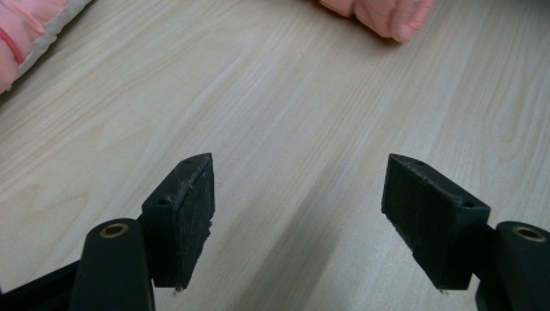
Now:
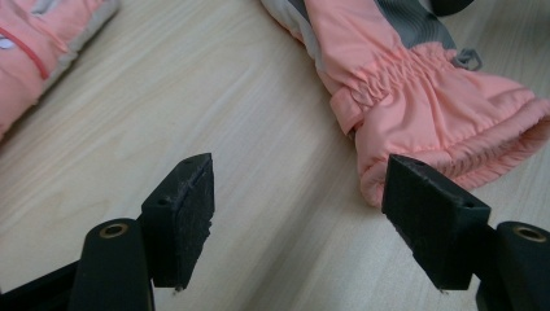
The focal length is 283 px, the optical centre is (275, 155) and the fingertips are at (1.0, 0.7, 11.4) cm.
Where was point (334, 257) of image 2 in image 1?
[329, 253]
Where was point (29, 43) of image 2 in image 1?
[2, 23]
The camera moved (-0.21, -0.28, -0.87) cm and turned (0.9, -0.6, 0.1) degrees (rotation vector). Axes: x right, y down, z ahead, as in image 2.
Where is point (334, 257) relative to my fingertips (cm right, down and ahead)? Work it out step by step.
Same point in image 1: (329, 253)
Lens distortion: small
Corrected for the turn = (329, 253) rotated by (-0.9, 0.6, -0.1) degrees = (333, 258)
Shift in x = 333 − 334 = -1 px, too small to triangulate
Depth ≈ 13.5 cm
Right of the camera = (x − centre x) × depth / focal length = (334 − 275) × 13.5 / 283 = 2.8 cm
Down from the camera = (y − centre y) × depth / focal length = (257 − 155) × 13.5 / 283 = 4.9 cm
From the fingertips = (right, down, depth) − fingertips = (2.8, 4.9, 13.5) − (1.0, 0.7, 11.4) = (1.8, 4.2, 2.1) cm
If I closed now, would that point be between the fingertips? no
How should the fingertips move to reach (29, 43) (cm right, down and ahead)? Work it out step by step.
Same point in image 1: (2, 23)
Lens distortion: small
Corrected for the turn = (2, 23) rotated by (-0.9, 0.6, -0.1) degrees = (9, 30)
Shift in x = 9 − 29 = -20 px
Pixels from centre = 9 − 275 = -266 px
Depth = (focal length × move right − pixels from centre × move ahead) / shift = (283 × (-0.21) − (-266) × (-0.87)) / (-20) = (-59.43 − 231.42) / (-20) = -290.85 / (-20) = 14.5 cm
Right of the camera = (x − centre x) × depth / focal length = (29 − 275) × 14.5 / 283 = -12.6 cm
Down from the camera = (y − centre y) × depth / focal length = (43 − 155) × 14.5 / 283 = -5.7 cm
From the fingertips = (right, down, depth) − fingertips = (-12.6, -5.7, 14.5) − (1.0, 0.7, 11.4) = (-13.6, -6.4, 3.1) cm
If I closed now, would that point be between the fingertips? no
